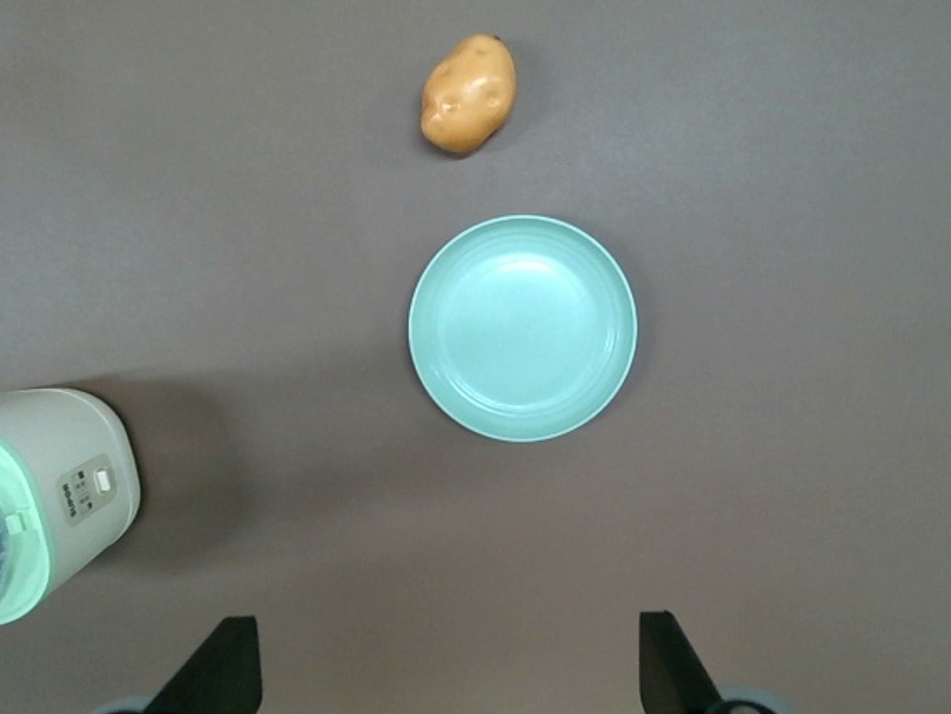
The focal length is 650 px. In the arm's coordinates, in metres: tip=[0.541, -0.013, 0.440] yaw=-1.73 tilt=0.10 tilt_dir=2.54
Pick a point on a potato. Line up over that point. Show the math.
Potato: at (467, 94)
Spot straight below the gripper: (508, 339)
Error right in the image: about -0.027 m
Error up in the image: about 0.197 m
Image right, in the arm's axes = (cos(yaw), sin(yaw)) = (cos(-1.73), sin(-1.73)) = (-0.159, -0.987)
Image up, in the arm's axes = (-sin(yaw), cos(yaw)) = (0.987, -0.159)
Move = error right * image right + error up * image up = -0.027 * (-0.159, -0.987) + 0.197 * (0.987, -0.159) = (0.199, -0.005) m
New position = tip + move = (0.541, -0.013) + (0.199, -0.005) = (0.740, -0.018) m
Distance to move = sqrt(0.199^2 + (-0.005)^2) = 0.199 m
Lined up before the move (within 0.02 m)? 0.199 >= 0.02, so no
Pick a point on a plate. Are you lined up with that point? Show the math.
Plate: at (524, 314)
Spot straight below the gripper: (508, 339)
Error right in the image: about 0.015 m
Error up in the image: about 0.023 m
Image right, in the arm's axes = (cos(yaw), sin(yaw)) = (cos(-1.73), sin(-1.73)) = (-0.159, -0.987)
Image up, in the arm's axes = (-sin(yaw), cos(yaw)) = (0.987, -0.159)
Move = error right * image right + error up * image up = 0.015 * (-0.159, -0.987) + 0.023 * (0.987, -0.159) = (0.020, -0.018) m
New position = tip + move = (0.541, -0.013) + (0.020, -0.018) = (0.561, -0.031) m
Distance to move = sqrt(0.020^2 + (-0.018)^2) = 0.027 m
Lined up (within 0.02 m)? 0.027 >= 0.02, so no
